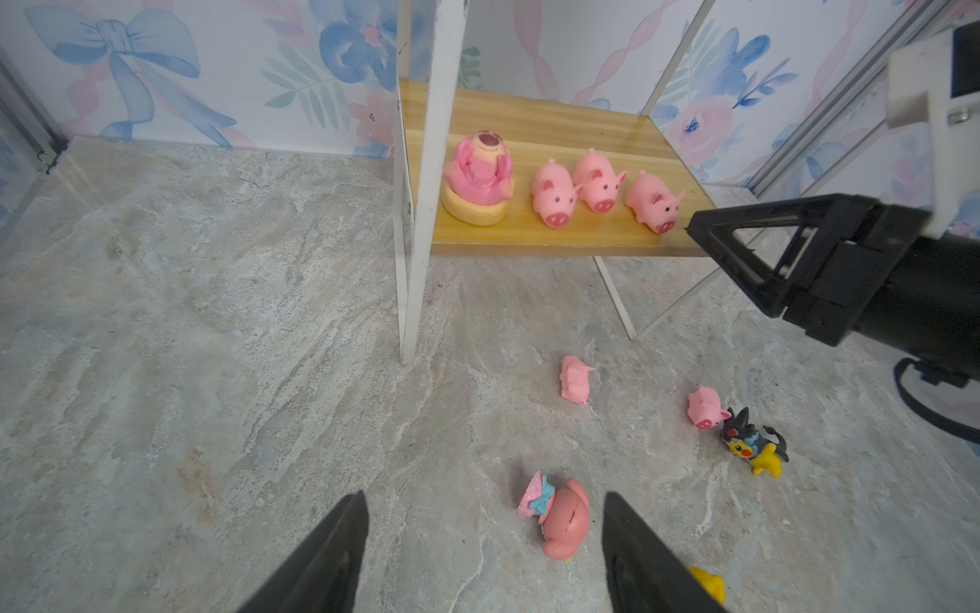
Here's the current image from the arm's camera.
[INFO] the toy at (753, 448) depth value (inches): 13.8
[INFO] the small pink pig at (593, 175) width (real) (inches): 1.6
